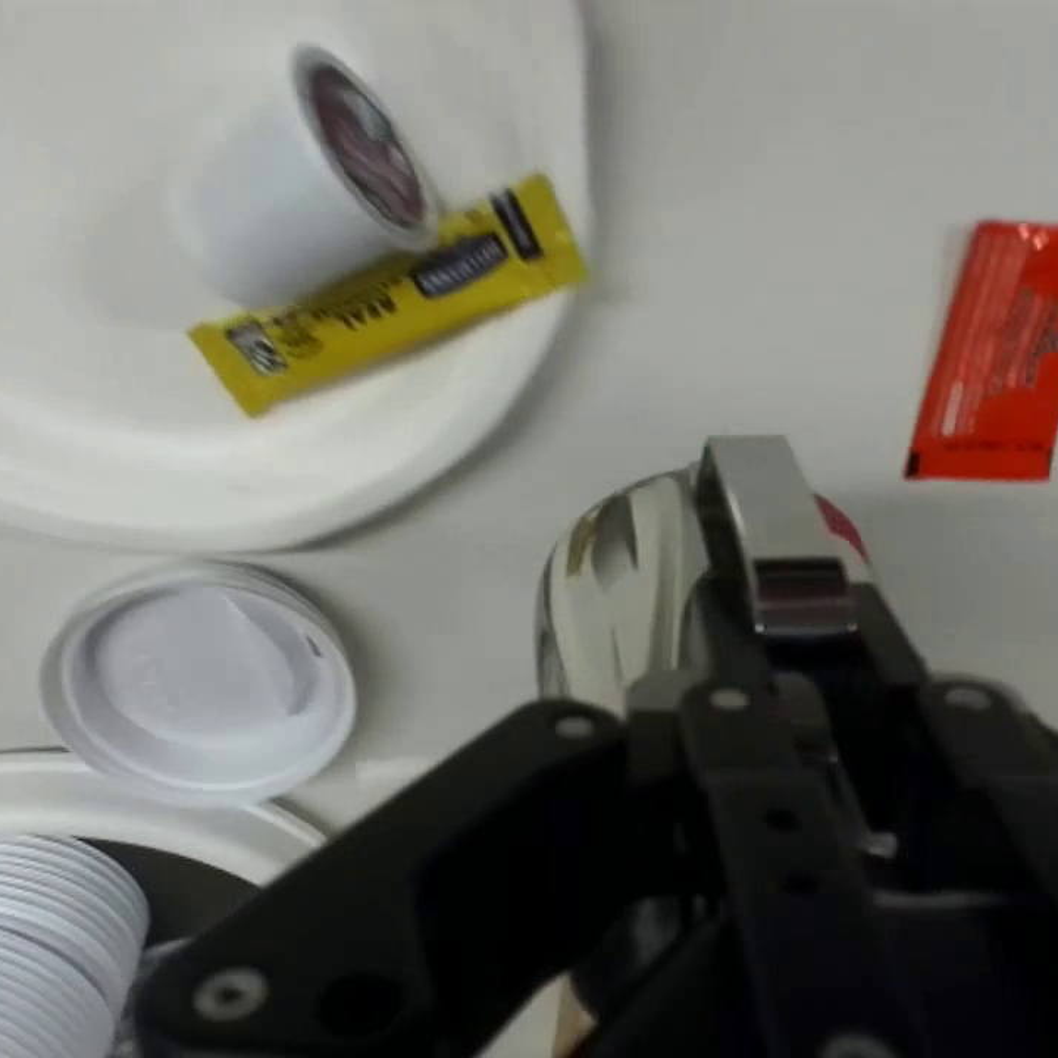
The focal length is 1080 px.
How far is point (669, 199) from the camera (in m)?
0.293
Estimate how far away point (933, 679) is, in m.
0.133
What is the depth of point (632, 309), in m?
0.310
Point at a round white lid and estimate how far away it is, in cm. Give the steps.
Position in the image: (197, 678)
Opposite edges: (40, 677), (357, 690)
Size in pixels = sqrt((357 - 40)**2 + (690 - 677)**2) = 317 px
True size ~ 9.6 cm
Depth = focal length * true size / size in pixels = 1080 * 9.6 / 317 = 32.7 cm
